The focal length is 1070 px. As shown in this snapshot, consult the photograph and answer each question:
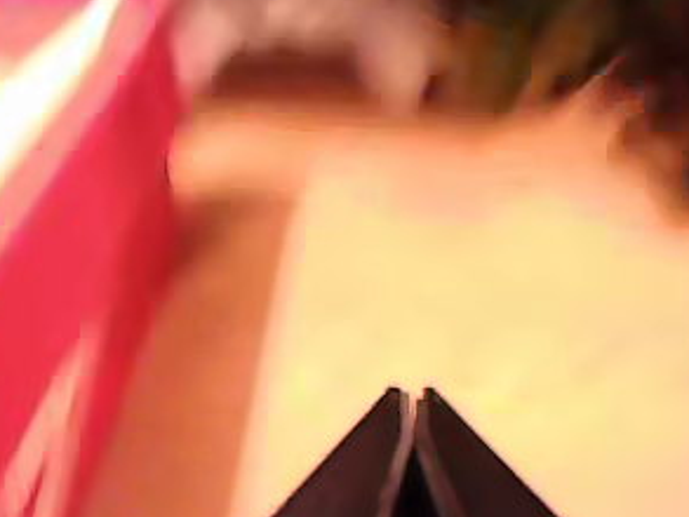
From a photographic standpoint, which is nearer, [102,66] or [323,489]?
[323,489]

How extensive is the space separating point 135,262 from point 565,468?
157 millimetres

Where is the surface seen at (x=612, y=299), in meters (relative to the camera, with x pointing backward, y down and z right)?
(-0.398, 0.015, 0.100)

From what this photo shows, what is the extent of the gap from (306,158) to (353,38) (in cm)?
10.7

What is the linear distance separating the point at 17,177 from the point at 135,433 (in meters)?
0.110

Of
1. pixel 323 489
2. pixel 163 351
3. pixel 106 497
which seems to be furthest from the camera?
pixel 163 351

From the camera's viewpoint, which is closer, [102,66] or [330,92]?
[102,66]

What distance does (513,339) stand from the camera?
382mm

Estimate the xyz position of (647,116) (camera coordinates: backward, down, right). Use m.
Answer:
(-0.522, -0.071, 0.151)

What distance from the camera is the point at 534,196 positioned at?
0.465 meters

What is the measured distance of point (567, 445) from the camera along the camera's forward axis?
0.337 m

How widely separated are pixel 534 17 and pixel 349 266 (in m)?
0.167

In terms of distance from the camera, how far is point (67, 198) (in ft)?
0.965

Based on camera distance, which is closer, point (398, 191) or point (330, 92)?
point (398, 191)

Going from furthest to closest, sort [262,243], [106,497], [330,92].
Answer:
[330,92], [262,243], [106,497]

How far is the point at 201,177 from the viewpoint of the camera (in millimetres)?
499

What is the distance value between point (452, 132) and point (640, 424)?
0.712 ft

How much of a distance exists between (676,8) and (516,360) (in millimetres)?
201

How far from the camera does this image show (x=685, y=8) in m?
0.473

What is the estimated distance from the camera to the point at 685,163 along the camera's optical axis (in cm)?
45.2

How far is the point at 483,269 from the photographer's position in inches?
16.55

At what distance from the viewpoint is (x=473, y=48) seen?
1.815ft

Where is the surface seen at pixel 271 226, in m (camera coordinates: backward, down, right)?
(-0.458, -0.014, -0.031)
